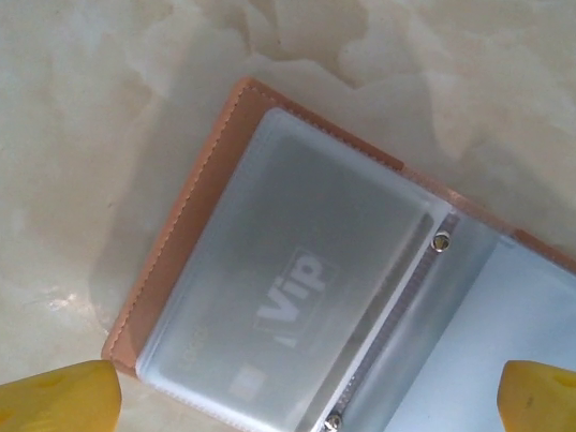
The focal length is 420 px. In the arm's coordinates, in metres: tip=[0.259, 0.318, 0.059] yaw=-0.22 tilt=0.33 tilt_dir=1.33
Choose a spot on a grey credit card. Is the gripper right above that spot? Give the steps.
Grey credit card: pixel (286, 293)
Spot straight below the gripper: (308, 320)
Offset right in the image ≈ -0.006 m
Offset up in the image ≈ 0.009 m
Image right, in the arm's axes = (cos(yaw), sin(yaw)) = (cos(-0.22), sin(-0.22)) = (0.976, -0.218)
Image up, in the arm's axes = (-sin(yaw), cos(yaw)) = (0.218, 0.976)
Move = offset right × image right + offset up × image up = -0.006 × (0.976, -0.218) + 0.009 × (0.218, 0.976) = (-0.004, 0.010) m
Target = tip + move = (0.259, 0.318) + (-0.004, 0.010) = (0.255, 0.328) m
Distance to move = √((-0.004)² + 0.010²) = 0.011 m
Lined up (within 0.02 m)? 0.011 < 0.02, so yes
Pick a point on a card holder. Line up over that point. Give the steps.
Card holder: pixel (233, 154)
Spot straight below the gripper: (308, 320)
Offset right in the image ≈ -0.023 m
Offset up in the image ≈ 0.051 m
Image right, in the arm's axes = (cos(yaw), sin(yaw)) = (cos(-0.22), sin(-0.22)) = (0.976, -0.218)
Image up, in the arm's axes = (-sin(yaw), cos(yaw)) = (0.218, 0.976)
Move = offset right × image right + offset up × image up = -0.023 × (0.976, -0.218) + 0.051 × (0.218, 0.976) = (-0.011, 0.055) m
Target = tip + move = (0.259, 0.318) + (-0.011, 0.055) = (0.248, 0.373) m
Distance to move = √((-0.011)² + 0.055²) = 0.056 m
Already lined up (within 0.02 m)? 0.056 ≥ 0.02, so no
